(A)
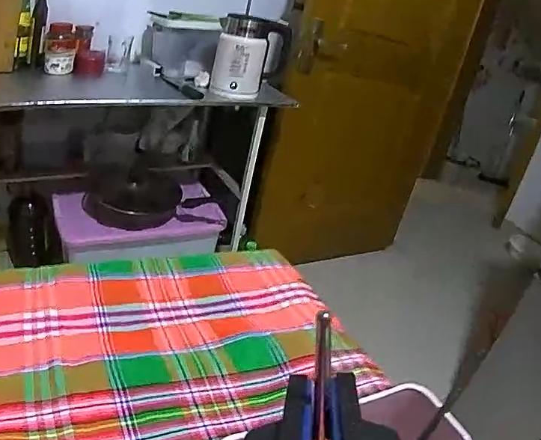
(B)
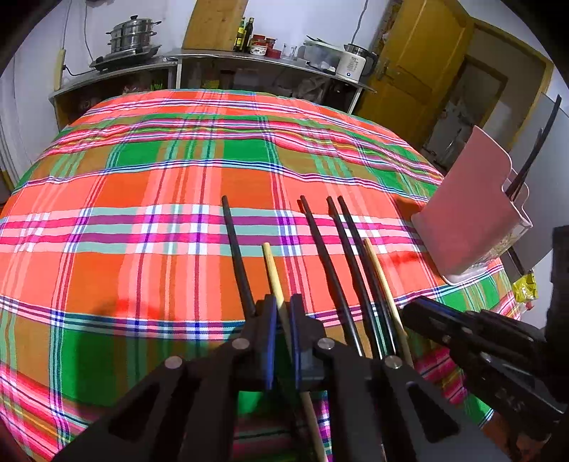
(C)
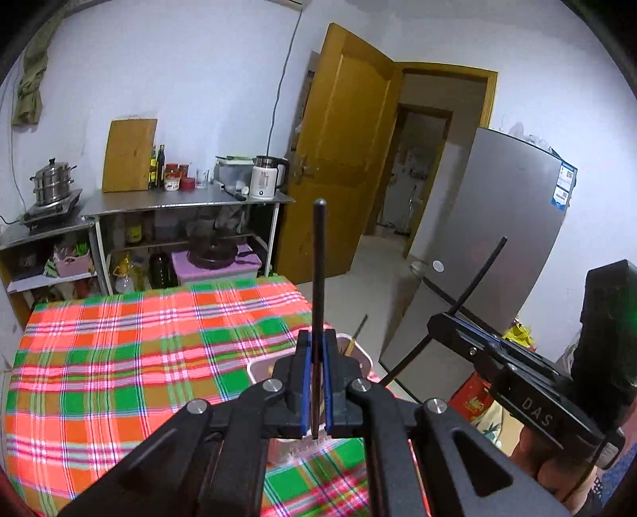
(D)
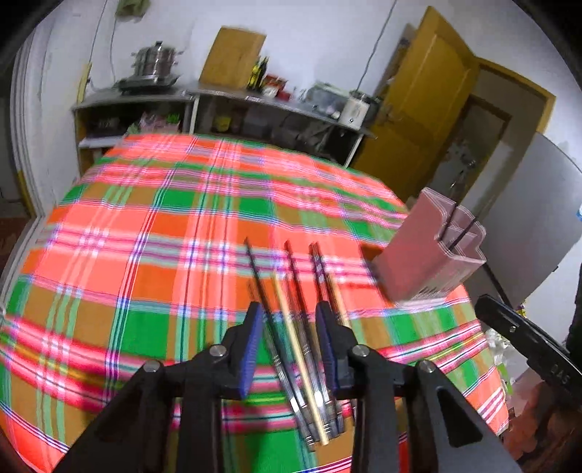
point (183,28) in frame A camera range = 1.3 meters
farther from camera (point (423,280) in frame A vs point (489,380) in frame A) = point (423,280) in frame A
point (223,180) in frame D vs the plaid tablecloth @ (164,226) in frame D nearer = the plaid tablecloth @ (164,226) in frame D
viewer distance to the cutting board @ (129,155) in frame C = 1.0 meters
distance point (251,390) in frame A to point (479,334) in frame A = 1.6 meters
